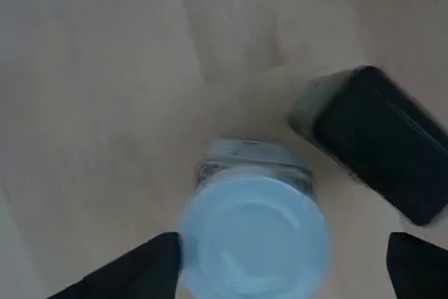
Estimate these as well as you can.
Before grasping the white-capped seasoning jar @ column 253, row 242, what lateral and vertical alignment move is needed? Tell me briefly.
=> Jog 0.9 centimetres left and 0.4 centimetres up.
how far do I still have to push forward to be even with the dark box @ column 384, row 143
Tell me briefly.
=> Around 2.6 centimetres to go.
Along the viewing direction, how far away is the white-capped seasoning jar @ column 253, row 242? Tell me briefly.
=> 10.4 centimetres, roughly.
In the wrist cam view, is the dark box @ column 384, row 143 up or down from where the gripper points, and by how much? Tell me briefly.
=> Approximately 2.4 centimetres up.
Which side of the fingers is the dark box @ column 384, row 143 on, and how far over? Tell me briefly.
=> My estimate is 3.4 centimetres right.
